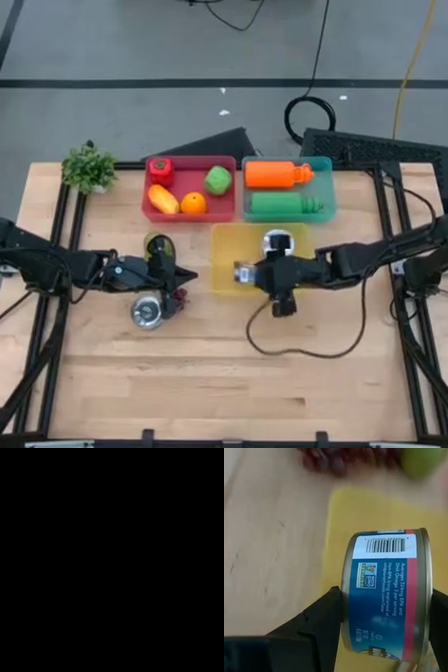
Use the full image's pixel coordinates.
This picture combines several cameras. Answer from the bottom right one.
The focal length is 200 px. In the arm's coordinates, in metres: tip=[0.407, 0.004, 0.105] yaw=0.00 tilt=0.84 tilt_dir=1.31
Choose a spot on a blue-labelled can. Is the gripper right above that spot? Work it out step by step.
Blue-labelled can: pixel (389, 594)
Spot straight below the gripper: (381, 594)
Gap right in the image ≈ -0.003 m
Gap up in the image ≈ -0.004 m
Image right, in the arm's axes = (cos(yaw), sin(yaw)) = (cos(0.00), sin(0.00)) = (1.000, 0.000)
Image up, in the arm's axes = (-sin(yaw), cos(yaw)) = (0.000, 1.000)
Move = gap right * image right + gap up * image up = -0.003 * (1.000, 0.000) + (-0.004) * (0.000, 1.000) = (-0.003, -0.004) m
New position = tip + move = (0.407, 0.004) + (-0.003, -0.004) = (0.404, 0.000) m
Length of the move = sqrt((-0.003)^2 + (-0.004)^2) = 0.005 m
Lined up (within 0.02 m)? 0.005 < 0.02, so yes
